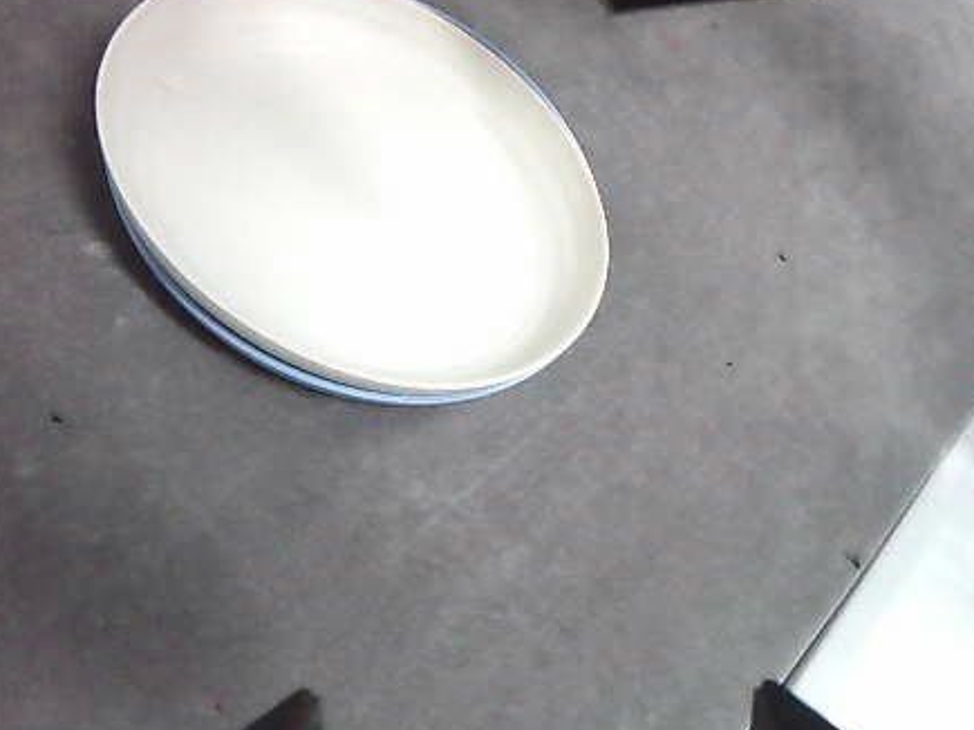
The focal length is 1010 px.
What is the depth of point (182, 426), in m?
0.36
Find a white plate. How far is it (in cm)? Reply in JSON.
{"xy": [332, 162], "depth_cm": 42.3}
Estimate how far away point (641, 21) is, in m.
0.55
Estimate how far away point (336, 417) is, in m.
0.38
